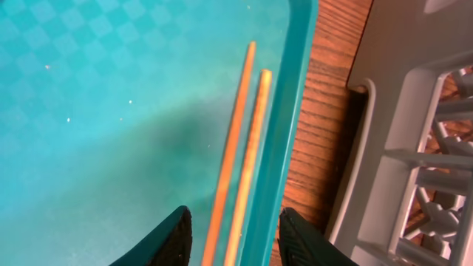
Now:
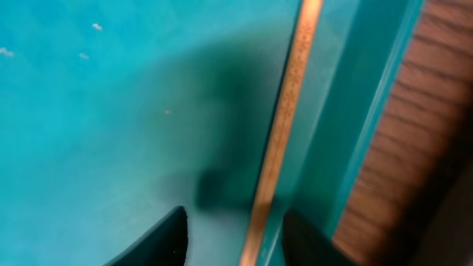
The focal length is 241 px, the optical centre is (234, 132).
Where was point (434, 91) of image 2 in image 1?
[321, 126]
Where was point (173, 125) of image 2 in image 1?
[177, 158]
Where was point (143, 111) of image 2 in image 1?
[158, 151]
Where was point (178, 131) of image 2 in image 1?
[181, 162]
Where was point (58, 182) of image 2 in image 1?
[96, 206]
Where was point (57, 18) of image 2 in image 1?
[100, 97]
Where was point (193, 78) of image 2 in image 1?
[189, 128]
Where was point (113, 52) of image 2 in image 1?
[137, 116]
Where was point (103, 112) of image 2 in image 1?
[130, 154]
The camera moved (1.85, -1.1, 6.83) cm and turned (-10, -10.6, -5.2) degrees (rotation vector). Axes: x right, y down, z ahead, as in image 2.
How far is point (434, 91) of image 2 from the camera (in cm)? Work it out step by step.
Match in image 1: (321, 126)
Lens distortion: small
Without the rotation = (321, 126) rotated by (10, 10.6, 5.2) degrees = (380, 92)
Shift in x = 380 - 434 = -54 px
Pixels from centre = 380 - 234 = 146 px
Depth = (focal length × move right - pixels from centre × move ahead) / shift = (241 × 1.85 - 146 × 6.83) / (-54) = (445.85 - 997.18) / (-54) = -551.33 / (-54) = 10.2 cm
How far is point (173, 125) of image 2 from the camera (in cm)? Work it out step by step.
Match in image 1: (177, 158)
Lens distortion: small
Without the rotation = (177, 158) rotated by (10, 10.6, 5.2) degrees = (223, 112)
Shift in x = 223 - 173 = 50 px
Pixels from centre = 223 - 234 = -11 px
Depth = (focal length × move right - pixels from centre × move ahead) / shift = (241 × 1.85 - (-11) × 6.83) / 50 = (445.85 - (-75.13)) / 50 = 520.98 / 50 = 10.4 cm
